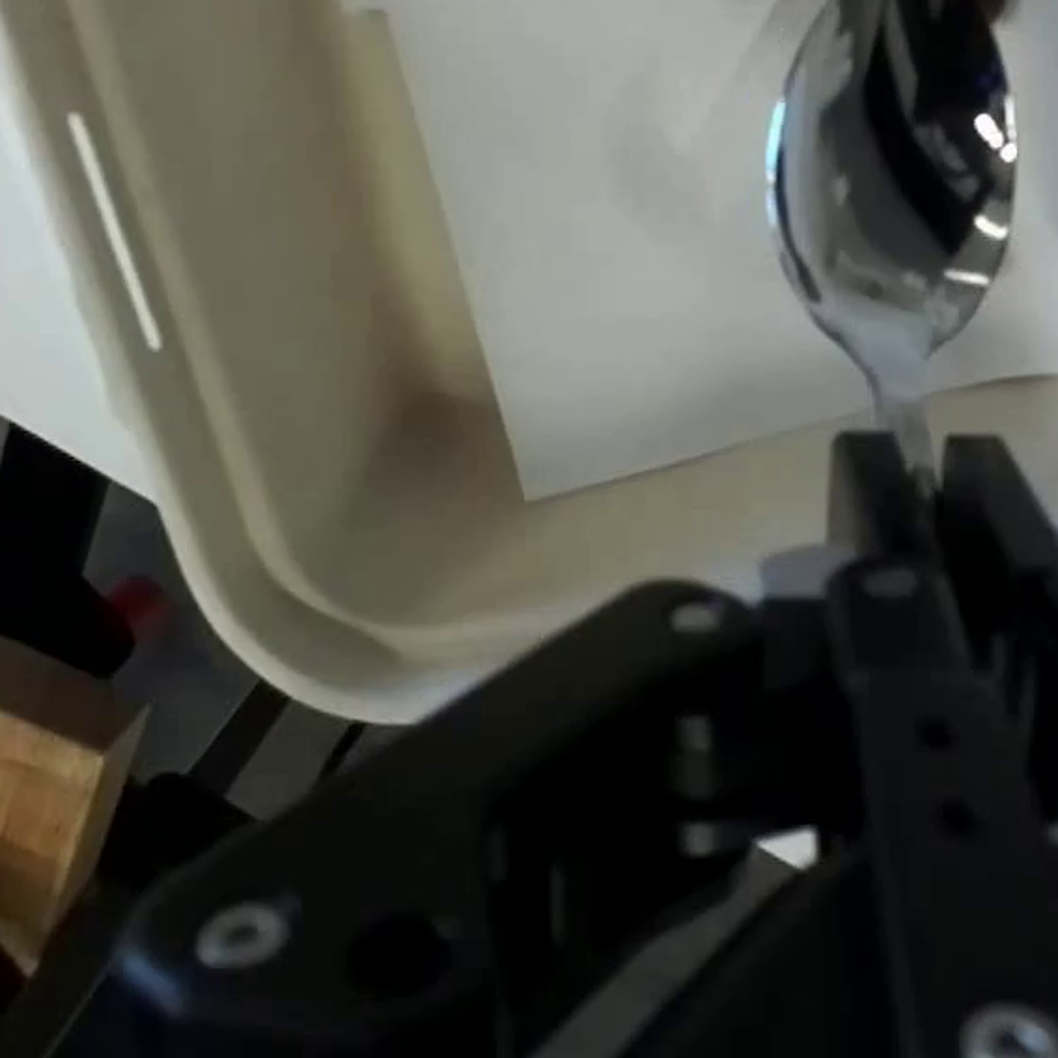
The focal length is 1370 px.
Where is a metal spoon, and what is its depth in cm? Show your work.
Position in the image: (896, 118)
Endpoints: (768, 198), (1008, 224)
Apparent span = √((1008 - 768)² + (224 - 198)²) = 241 px
True span ≈ 3.2 cm
Distance = focal length · true span / apparent span = 1370 · 3.2 / 241 = 18.2 cm
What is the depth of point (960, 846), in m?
0.085
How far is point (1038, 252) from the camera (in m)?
0.215
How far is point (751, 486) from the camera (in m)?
0.223
